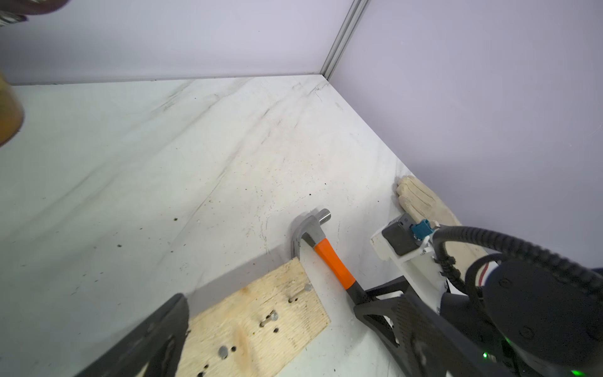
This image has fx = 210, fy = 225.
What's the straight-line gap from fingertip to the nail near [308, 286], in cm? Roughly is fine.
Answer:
It's 18 cm.
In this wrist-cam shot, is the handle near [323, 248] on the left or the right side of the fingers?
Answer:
I'm going with right.
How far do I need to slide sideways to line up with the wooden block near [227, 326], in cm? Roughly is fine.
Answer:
Roughly 7 cm left.
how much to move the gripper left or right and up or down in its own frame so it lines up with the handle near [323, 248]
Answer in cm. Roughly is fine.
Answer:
Shift 4 cm right and 14 cm down.
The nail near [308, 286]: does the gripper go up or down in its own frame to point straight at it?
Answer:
Go down.
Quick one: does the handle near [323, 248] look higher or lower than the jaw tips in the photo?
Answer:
In the photo, the handle near [323, 248] appears higher than the jaw tips.
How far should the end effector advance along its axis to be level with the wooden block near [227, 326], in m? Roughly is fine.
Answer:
0.06 m along the approach axis.
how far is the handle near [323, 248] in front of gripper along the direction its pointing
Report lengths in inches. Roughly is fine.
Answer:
7 in more.
